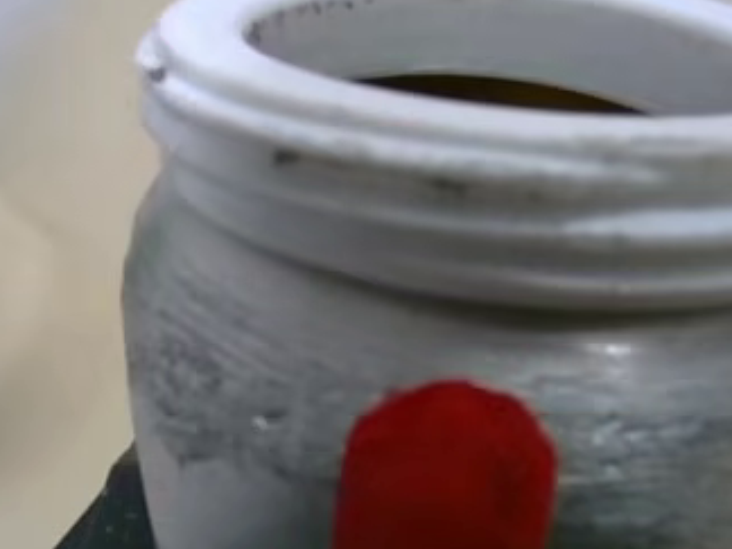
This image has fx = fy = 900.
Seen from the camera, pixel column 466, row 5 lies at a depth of 2.6 inches.
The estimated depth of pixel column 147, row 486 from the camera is 2.3 inches.
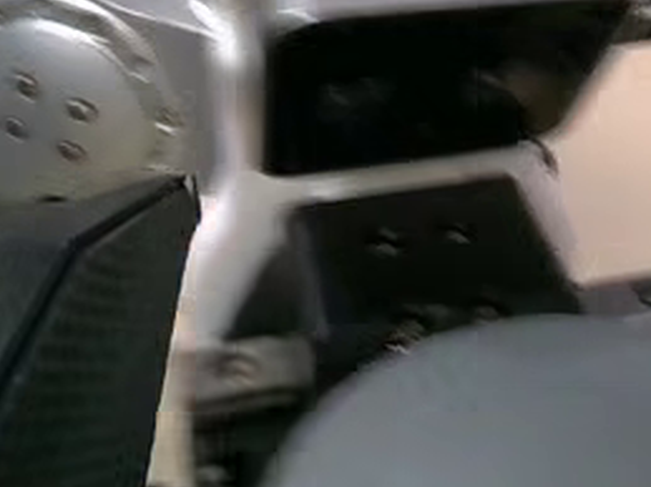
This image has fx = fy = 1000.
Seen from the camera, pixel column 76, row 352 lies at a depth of 3.0 inches.
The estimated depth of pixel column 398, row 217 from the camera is 5.4 inches.
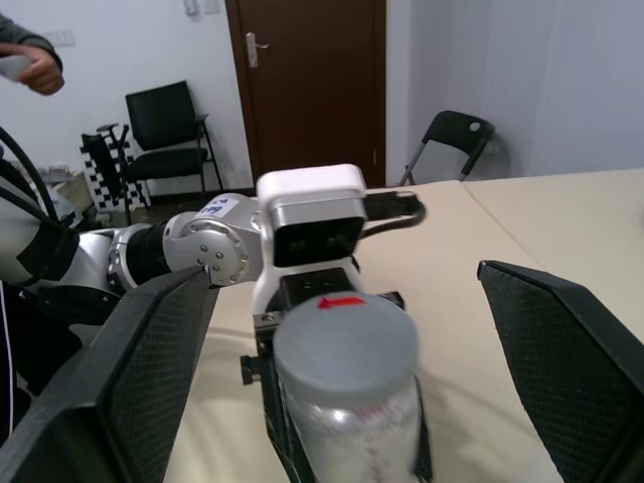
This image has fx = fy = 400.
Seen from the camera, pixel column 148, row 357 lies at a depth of 2.6 inches.
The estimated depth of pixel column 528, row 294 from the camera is 3.2 inches.
